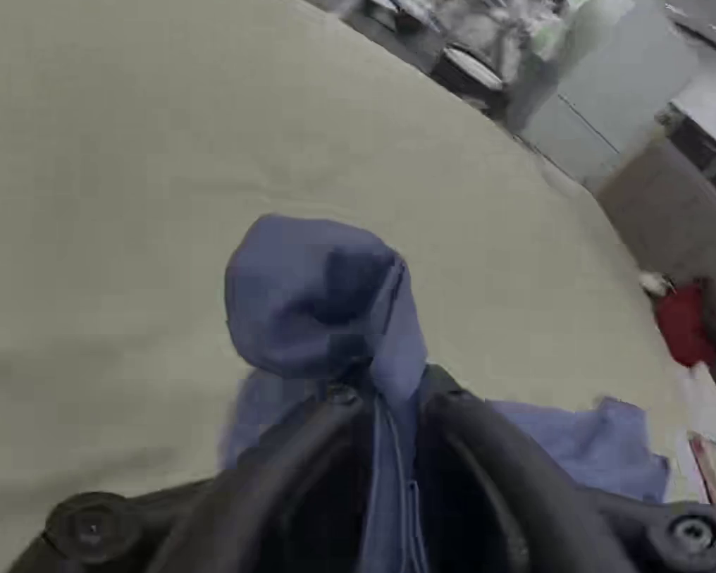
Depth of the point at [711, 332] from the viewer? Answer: 69.9 cm
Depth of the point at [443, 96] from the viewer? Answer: 102.3 cm
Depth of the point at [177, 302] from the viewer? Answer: 26.4 cm
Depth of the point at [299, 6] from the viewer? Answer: 83.1 cm
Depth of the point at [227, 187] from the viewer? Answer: 34.9 cm
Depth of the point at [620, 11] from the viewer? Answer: 215.8 cm
